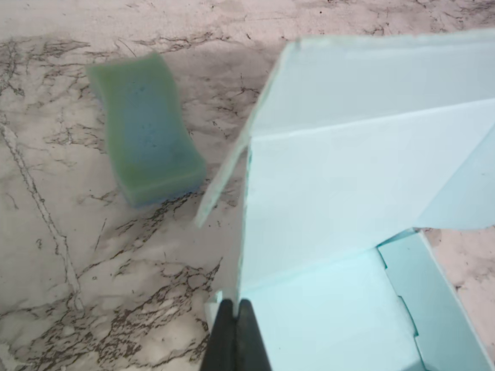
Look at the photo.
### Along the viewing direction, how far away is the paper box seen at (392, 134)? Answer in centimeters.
11.6 cm.

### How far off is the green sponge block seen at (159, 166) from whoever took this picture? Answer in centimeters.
19.8 cm.

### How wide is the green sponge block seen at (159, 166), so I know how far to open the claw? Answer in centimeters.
5.5 cm.

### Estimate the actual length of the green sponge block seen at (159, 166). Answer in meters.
0.110 m.

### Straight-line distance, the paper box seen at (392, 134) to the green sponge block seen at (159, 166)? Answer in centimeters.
14.2 cm.

